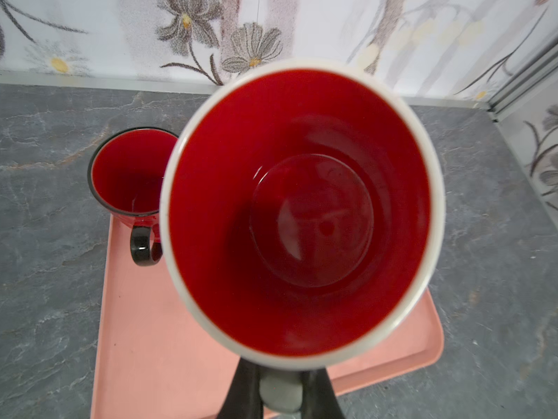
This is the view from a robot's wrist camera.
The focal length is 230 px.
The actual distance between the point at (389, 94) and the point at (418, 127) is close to 1.2 cm.
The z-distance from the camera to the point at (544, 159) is 49.8 cm.
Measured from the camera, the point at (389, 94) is 6.6 cm away.
